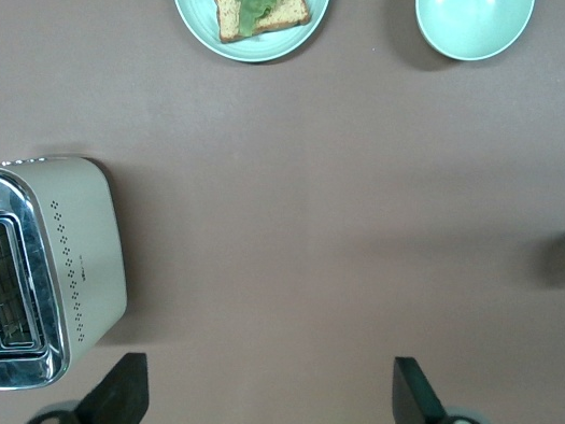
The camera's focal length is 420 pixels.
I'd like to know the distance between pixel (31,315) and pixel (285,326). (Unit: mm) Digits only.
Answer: 330
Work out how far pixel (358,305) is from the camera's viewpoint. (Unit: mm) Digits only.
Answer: 612
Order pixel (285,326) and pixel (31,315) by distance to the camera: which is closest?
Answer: pixel (31,315)
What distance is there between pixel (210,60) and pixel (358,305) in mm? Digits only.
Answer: 400
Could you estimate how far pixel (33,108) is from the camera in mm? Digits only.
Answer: 586
